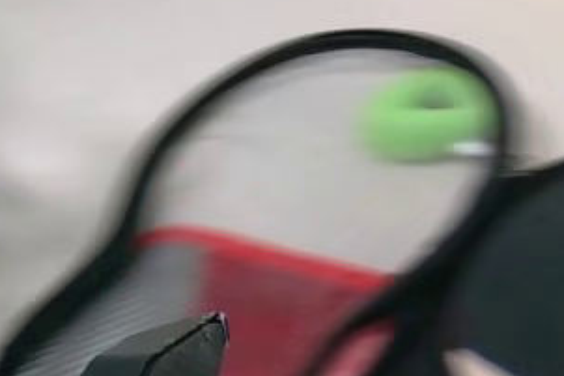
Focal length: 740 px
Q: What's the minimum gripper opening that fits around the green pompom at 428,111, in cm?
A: 5.9 cm
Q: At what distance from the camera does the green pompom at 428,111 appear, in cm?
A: 33.9 cm
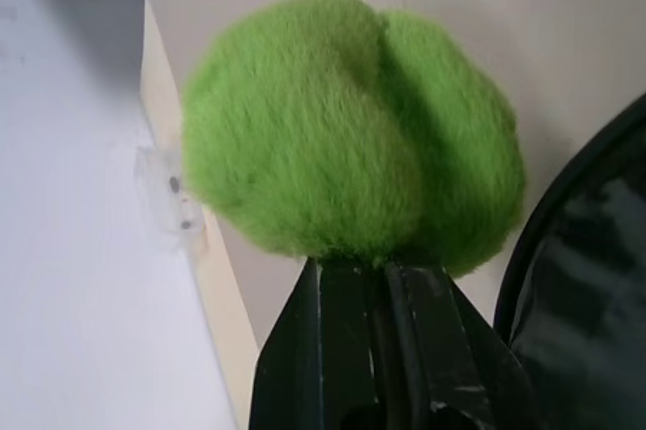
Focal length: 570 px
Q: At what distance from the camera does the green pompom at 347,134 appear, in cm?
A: 8.5 cm
